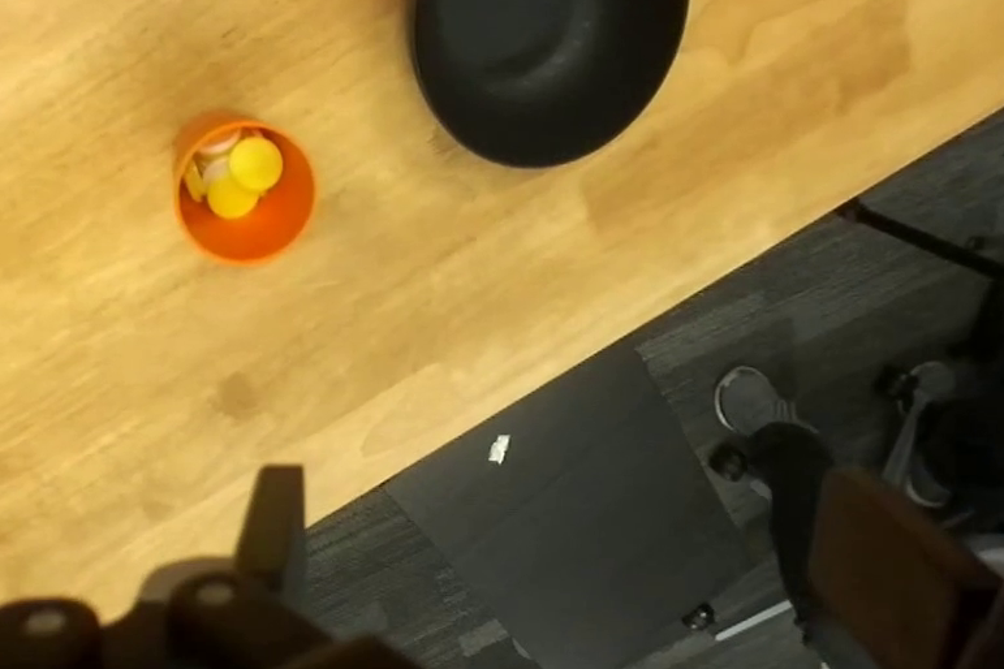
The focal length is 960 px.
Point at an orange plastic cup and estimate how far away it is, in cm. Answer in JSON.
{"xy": [248, 240], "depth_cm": 54.6}
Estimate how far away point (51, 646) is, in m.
0.103
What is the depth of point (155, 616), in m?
0.117
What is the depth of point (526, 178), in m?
0.647
